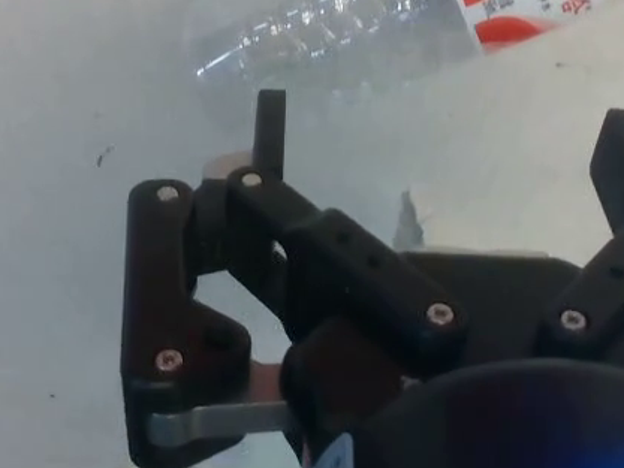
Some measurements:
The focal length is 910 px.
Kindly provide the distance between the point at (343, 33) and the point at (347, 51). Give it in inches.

1.3 inches

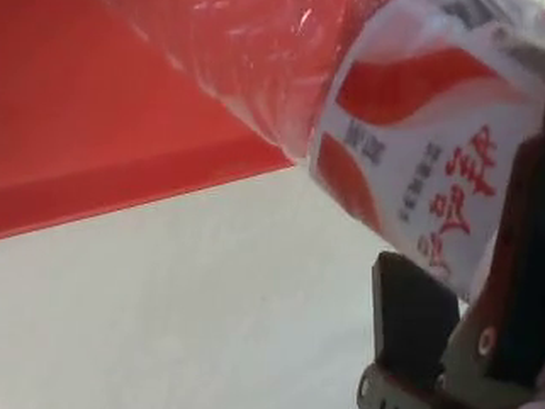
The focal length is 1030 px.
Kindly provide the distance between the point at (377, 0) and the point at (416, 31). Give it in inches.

0.6 inches

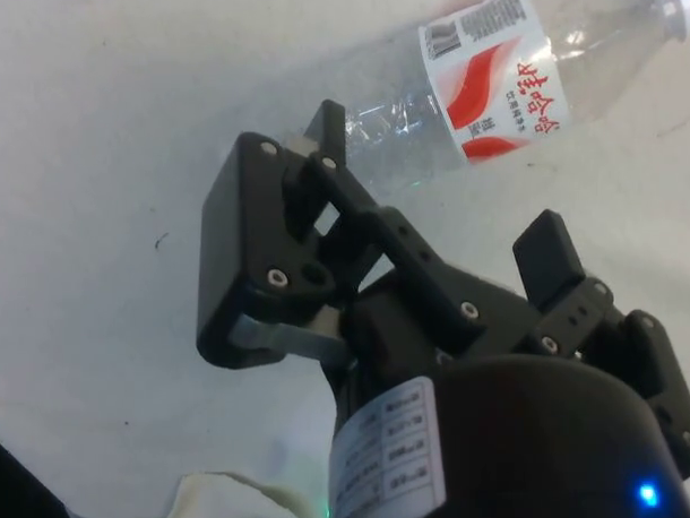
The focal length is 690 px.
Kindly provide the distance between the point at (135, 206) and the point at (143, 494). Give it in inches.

13.9 inches

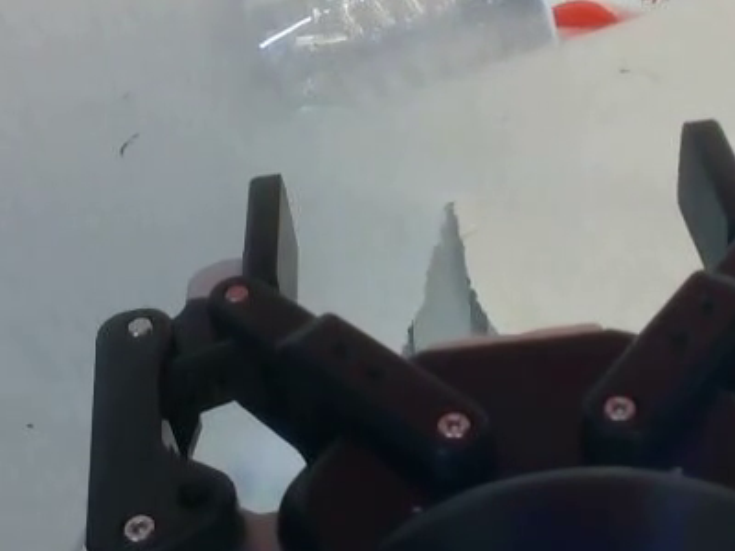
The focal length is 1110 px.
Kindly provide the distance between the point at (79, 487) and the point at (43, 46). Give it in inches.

11.9 inches

